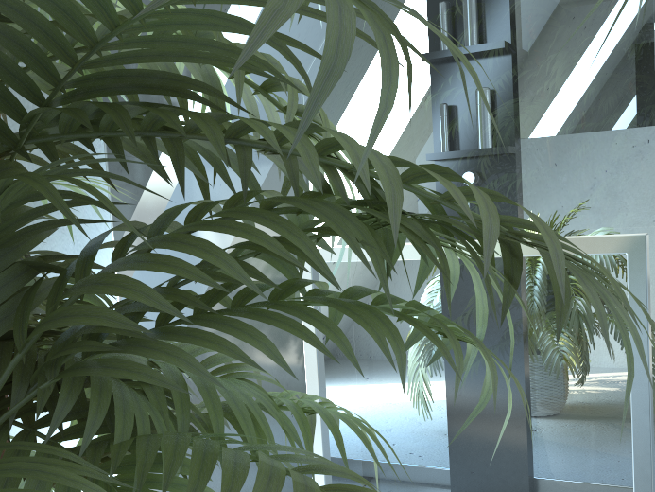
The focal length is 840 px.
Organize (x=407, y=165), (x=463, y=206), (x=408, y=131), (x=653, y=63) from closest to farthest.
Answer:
(x=463, y=206), (x=407, y=165), (x=653, y=63), (x=408, y=131)

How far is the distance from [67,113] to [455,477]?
1346 mm

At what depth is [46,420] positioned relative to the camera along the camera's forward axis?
526mm

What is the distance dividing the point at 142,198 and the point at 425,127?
72 cm

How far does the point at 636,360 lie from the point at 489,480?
417mm

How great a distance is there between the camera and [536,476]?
5.18 feet

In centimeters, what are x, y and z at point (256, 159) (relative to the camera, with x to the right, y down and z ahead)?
(-15, -19, 181)

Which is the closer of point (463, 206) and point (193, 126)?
point (463, 206)

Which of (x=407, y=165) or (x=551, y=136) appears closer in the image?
(x=407, y=165)

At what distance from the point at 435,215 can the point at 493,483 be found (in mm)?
1203

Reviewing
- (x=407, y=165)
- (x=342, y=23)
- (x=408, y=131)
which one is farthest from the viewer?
(x=408, y=131)

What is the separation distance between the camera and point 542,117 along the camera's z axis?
153 centimetres

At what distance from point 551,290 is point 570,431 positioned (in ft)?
0.86

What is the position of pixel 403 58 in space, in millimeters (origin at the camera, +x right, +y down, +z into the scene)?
(144, -360, 1644)

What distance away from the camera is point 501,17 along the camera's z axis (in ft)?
5.09

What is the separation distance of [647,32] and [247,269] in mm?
1164

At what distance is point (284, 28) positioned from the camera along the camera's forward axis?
1.76 meters

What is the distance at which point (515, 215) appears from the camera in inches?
61.6

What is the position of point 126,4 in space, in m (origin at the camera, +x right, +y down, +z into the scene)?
(-0.10, -0.12, 0.41)

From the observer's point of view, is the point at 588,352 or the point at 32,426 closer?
the point at 32,426

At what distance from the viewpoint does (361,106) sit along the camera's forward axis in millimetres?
1691

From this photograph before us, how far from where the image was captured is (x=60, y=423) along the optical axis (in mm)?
524

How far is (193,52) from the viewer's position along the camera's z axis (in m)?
0.48
